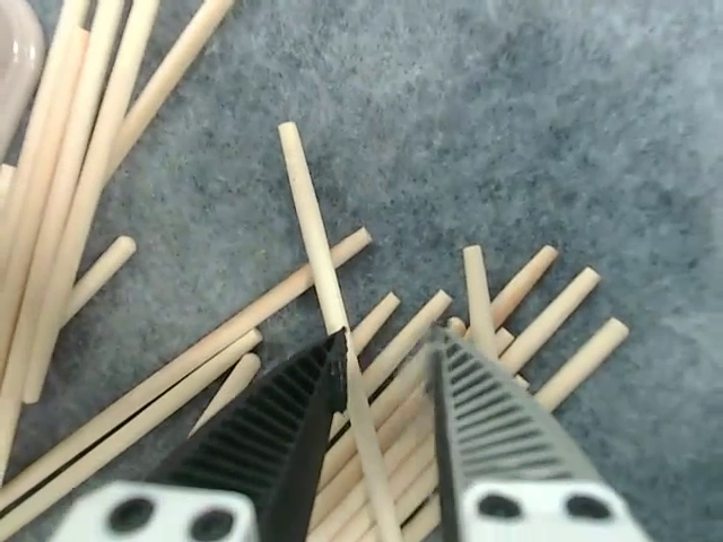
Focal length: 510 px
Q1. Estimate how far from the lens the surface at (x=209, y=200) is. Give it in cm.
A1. 14.0 centimeters

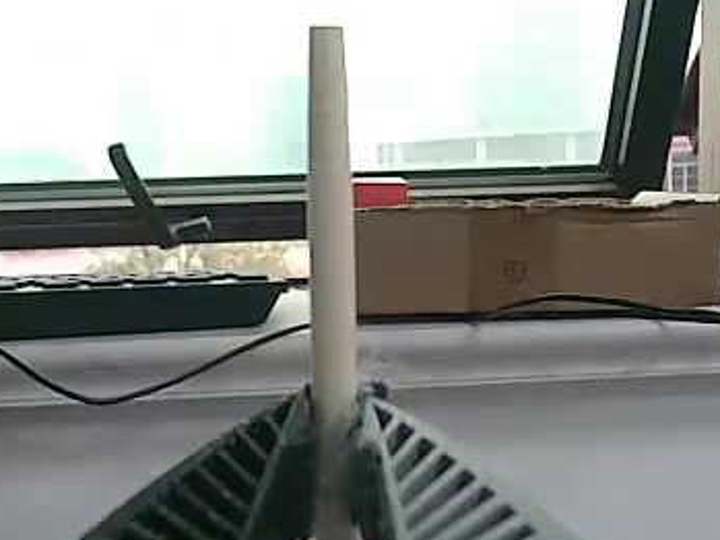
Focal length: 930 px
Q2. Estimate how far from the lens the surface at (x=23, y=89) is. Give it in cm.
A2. 70.5 centimeters

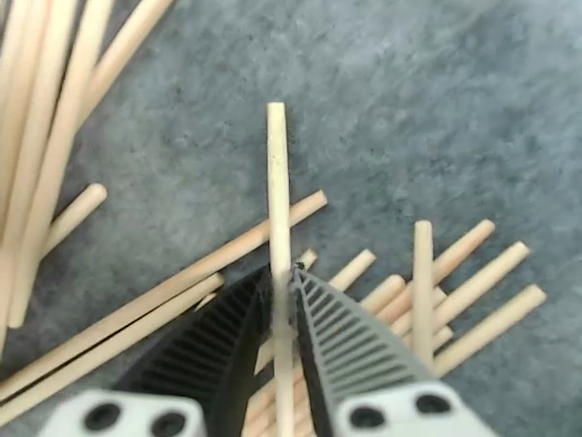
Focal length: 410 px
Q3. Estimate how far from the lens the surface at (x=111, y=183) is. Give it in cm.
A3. 12.4 centimeters

